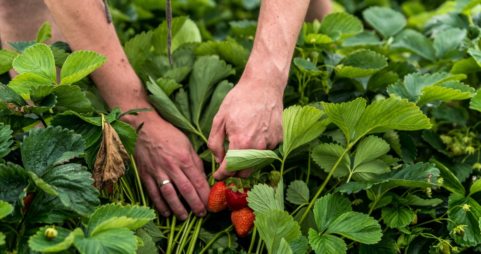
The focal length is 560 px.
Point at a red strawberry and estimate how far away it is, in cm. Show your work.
Pixel: (217, 198)
Endpoints: (216, 212), (219, 181)
Apparent size = √((219 − 216)² + (212 − 181)²) = 31 px
Real size ≈ 3.6 cm
Distance from the camera = focal length × real size / apparent size = 560 × 3.6 / 31 = 65.0 cm
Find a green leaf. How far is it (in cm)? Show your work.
Pixel: (391, 117)
Endpoints: (357, 121), (428, 118)
Apparent size = √((428 − 357)² + (121 − 118)²) = 71 px
Real size ≈ 7.4 cm
Distance from the camera = focal length × real size / apparent size = 560 × 7.4 / 71 = 58.4 cm
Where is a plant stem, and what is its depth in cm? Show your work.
Pixel: (324, 183)
Endpoints: (298, 223), (353, 142)
Apparent size = √((353 − 298)² + (223 − 142)²) = 98 px
Real size ≈ 10.9 cm
Distance from the camera = focal length × real size / apparent size = 560 × 10.9 / 98 = 62.3 cm
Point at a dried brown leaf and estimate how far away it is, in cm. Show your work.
Pixel: (109, 159)
Endpoints: (103, 188), (111, 125)
Apparent size = √((111 − 103)² + (188 − 125)²) = 64 px
Real size ≈ 6.8 cm
Distance from the camera = focal length × real size / apparent size = 560 × 6.8 / 64 = 59.5 cm
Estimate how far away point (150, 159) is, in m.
0.716
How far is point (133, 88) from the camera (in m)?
0.741
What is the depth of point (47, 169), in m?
0.549
